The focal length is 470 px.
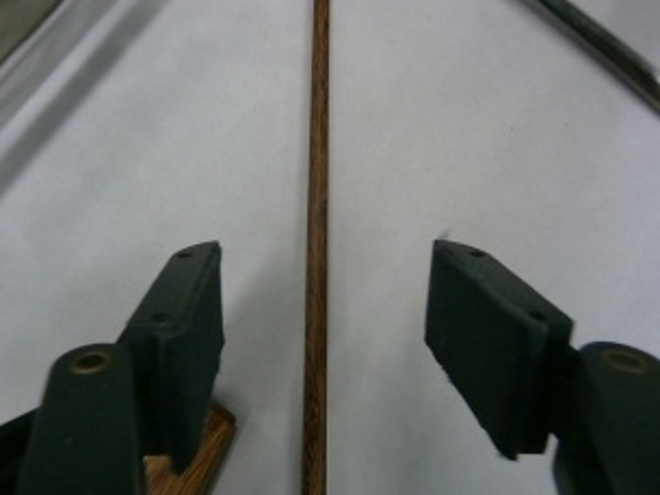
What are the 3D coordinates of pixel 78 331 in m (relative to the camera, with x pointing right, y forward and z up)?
(-0.069, 0.123, -0.023)

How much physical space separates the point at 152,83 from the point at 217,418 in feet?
0.326

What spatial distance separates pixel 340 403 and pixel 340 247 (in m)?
0.044

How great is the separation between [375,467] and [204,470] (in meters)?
0.047

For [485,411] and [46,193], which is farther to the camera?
[46,193]

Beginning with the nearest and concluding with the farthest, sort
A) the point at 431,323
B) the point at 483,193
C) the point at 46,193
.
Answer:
the point at 431,323 < the point at 46,193 < the point at 483,193

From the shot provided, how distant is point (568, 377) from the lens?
7.2 cm

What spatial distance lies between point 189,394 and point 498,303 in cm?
5.1

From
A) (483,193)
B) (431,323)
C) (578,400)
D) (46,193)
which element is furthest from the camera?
(483,193)

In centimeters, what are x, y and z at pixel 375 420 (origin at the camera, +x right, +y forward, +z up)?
(1.2, 13.2, -4.8)

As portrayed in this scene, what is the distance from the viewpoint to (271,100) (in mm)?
144

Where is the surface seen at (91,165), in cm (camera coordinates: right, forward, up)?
(-7.0, 13.1, 2.4)

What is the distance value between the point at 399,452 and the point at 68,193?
0.119 metres

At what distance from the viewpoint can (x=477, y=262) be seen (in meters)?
0.091

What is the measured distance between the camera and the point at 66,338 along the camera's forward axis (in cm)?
12.2

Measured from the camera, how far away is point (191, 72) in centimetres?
14.1

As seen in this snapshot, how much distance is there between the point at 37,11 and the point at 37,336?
0.093 meters

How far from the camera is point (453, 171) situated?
150mm

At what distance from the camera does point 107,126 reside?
0.439 feet

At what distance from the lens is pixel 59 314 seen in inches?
4.83

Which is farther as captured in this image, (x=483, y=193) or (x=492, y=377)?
(x=483, y=193)

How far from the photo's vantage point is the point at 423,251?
0.143 m

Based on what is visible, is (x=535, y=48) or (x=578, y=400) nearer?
(x=578, y=400)
